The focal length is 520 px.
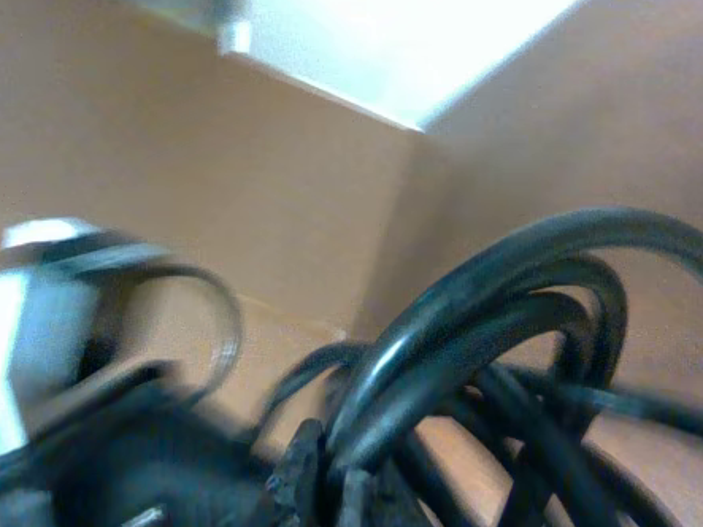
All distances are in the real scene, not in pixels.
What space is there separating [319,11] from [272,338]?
535 mm

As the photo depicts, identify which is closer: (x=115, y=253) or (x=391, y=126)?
(x=115, y=253)

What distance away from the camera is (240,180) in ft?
3.006

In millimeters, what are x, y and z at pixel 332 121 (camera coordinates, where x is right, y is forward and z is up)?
(-36, 963, 265)

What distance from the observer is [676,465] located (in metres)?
0.251

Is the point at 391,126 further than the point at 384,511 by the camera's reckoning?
Yes

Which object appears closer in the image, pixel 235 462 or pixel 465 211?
pixel 235 462

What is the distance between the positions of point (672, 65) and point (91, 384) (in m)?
0.404

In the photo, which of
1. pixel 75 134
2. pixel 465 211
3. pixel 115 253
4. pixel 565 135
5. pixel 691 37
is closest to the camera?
pixel 115 253

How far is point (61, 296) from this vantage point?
0.154 m

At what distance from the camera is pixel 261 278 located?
915 millimetres

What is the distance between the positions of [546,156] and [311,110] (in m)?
0.570

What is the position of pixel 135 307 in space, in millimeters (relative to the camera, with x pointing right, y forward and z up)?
(-79, 188, -16)

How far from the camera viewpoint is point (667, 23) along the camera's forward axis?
0.381 meters

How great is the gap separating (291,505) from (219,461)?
117 mm

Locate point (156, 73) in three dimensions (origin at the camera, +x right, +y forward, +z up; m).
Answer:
(-0.341, 0.894, 0.331)

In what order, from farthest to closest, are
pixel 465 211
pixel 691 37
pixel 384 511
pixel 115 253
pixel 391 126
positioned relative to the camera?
pixel 391 126 → pixel 465 211 → pixel 691 37 → pixel 115 253 → pixel 384 511

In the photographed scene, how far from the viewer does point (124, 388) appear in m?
0.194

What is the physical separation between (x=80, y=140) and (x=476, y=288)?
0.925 m

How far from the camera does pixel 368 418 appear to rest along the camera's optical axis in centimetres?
8.4

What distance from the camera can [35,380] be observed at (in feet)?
0.527

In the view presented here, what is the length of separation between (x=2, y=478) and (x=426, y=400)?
13.2 cm

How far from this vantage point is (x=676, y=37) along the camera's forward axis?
1.192 feet
